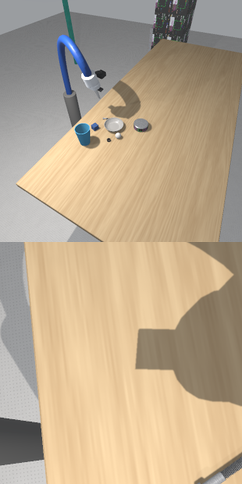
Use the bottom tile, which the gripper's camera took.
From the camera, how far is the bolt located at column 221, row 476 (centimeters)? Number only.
23.9
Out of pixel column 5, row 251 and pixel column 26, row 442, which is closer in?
pixel column 26, row 442
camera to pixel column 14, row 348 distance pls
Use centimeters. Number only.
124.7
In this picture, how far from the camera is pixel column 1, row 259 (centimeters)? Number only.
134.7
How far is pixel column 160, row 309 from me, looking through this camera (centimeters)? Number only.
29.1
